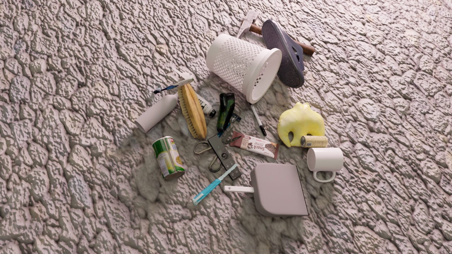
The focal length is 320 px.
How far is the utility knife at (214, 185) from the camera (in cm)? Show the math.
Opposite edges: (193, 203), (236, 163)
Actual size across the line of sight ≈ 17.6 cm
Size in pixels = √((236 - 193)² + (203 - 163)²) = 59 px
Depth = focal length · actual size / size in pixels = 320 · 17.6 / 59 = 95.5 cm
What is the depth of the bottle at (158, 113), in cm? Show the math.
Opposite edges: (138, 127), (177, 94)
Actual size across the line of sight ≈ 16.6 cm
Size in pixels = √((177 - 138)² + (127 - 94)²) = 51 px
Depth = focal length · actual size / size in pixels = 320 · 16.6 / 51 = 104.2 cm
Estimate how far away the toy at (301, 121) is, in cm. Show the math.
Opposite edges: (277, 126), (324, 126)
Actual size across the line of sight ≈ 15.9 cm
Size in pixels = 324 - 277 = 47 px
Depth = focal length · actual size / size in pixels = 320 · 15.9 / 47 = 108.3 cm
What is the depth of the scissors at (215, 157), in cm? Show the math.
Opposite edges: (194, 153), (231, 123)
Actual size across the line of sight ≈ 15.1 cm
Size in pixels = √((231 - 194)² + (153 - 123)²) = 48 px
Depth = focal length · actual size / size in pixels = 320 · 15.1 / 48 = 100.7 cm
